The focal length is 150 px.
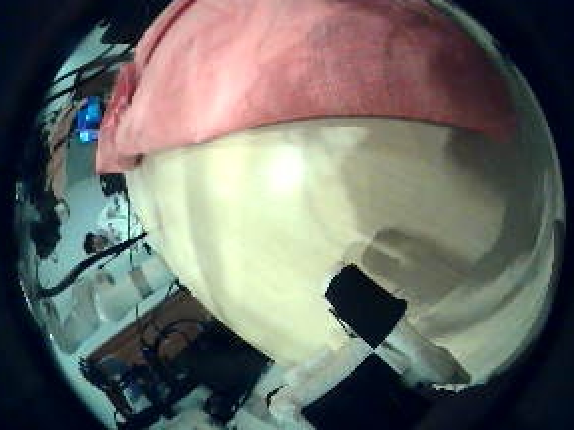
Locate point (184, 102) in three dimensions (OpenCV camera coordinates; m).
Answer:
(-0.088, -0.097, 0.093)

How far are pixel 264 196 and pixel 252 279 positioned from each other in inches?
3.19

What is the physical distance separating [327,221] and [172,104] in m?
0.177

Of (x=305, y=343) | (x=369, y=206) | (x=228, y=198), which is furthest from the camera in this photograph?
(x=305, y=343)

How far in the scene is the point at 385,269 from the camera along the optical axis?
0.064 meters

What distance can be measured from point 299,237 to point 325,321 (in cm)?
7.5

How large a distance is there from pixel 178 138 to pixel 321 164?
135 mm

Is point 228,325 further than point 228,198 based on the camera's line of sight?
Yes

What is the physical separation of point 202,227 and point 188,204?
0.030 m

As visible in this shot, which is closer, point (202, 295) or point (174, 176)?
point (174, 176)

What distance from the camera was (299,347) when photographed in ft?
0.453

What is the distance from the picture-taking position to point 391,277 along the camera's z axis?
2.49 inches

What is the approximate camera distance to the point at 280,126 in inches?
2.59

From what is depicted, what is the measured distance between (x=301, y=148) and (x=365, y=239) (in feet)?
0.169

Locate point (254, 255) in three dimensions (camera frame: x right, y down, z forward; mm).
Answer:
(-25, 31, 110)

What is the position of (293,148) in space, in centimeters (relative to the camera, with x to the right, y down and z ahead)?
(0.3, -3.1, 6.7)

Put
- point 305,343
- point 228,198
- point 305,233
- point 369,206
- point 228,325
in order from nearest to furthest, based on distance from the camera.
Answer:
1. point 369,206
2. point 305,233
3. point 228,198
4. point 305,343
5. point 228,325

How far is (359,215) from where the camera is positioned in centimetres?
6.3

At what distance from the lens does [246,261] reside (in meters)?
0.119

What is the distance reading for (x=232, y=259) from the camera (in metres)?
0.129

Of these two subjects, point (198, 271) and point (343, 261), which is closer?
point (343, 261)

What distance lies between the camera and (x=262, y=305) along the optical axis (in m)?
0.135

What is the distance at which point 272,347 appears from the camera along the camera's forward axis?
0.600 ft
